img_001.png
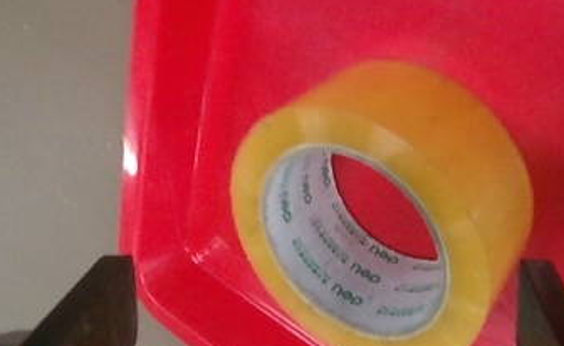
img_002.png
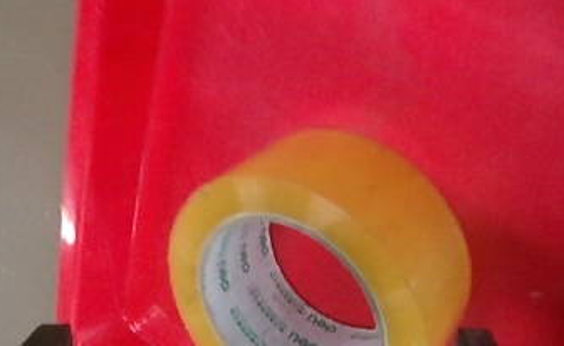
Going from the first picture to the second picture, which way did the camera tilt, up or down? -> up
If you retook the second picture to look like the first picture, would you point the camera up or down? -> down
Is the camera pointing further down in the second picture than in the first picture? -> no
